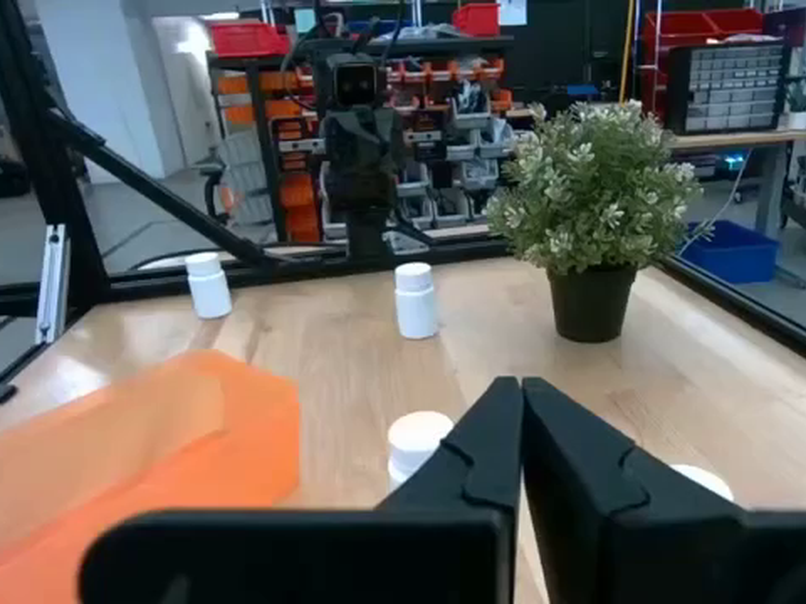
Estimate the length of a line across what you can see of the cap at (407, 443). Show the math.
Actual size ≈ 3.6 cm
Opposite edges: (390, 460), (438, 413)
Size in the image = sqrt((438 - 390)^2 + (460 - 413)^2) = 67 px
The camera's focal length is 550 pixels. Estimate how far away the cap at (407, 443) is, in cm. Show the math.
Depth = focal length * actual size / size in the image = 550 * 3.6 / 67 = 29.6 cm
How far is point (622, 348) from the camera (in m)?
0.51
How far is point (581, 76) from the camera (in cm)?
441.3
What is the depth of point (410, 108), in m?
2.25
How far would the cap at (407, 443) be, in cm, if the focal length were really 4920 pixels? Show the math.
Depth = focal length * actual size / size in the image = 4920 * 3.6 / 67 = 264.4 cm
